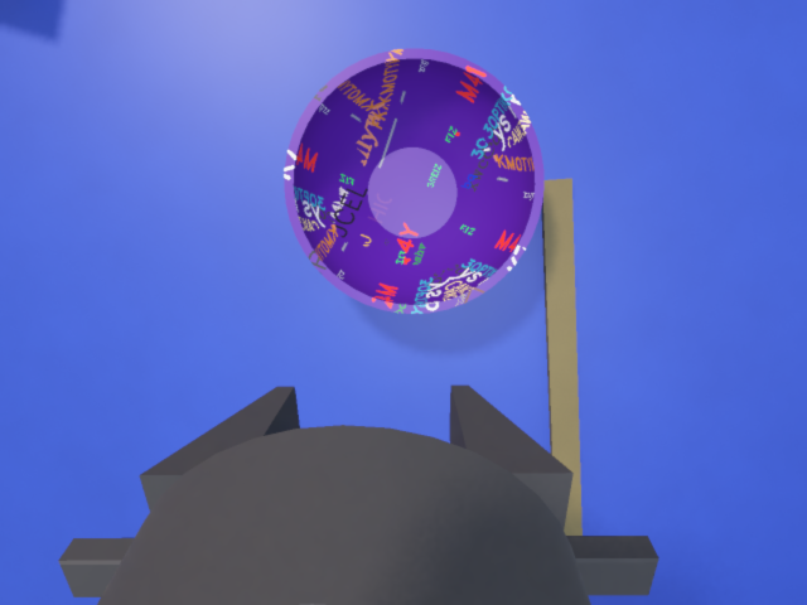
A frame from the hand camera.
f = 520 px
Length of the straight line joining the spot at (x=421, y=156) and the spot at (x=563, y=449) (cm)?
16.1 centimeters
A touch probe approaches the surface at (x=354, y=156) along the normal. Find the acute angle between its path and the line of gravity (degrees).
46 degrees
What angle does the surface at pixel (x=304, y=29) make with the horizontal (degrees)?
0 degrees
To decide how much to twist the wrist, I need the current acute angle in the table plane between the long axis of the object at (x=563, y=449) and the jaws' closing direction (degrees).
86 degrees
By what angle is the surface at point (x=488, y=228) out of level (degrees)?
53 degrees
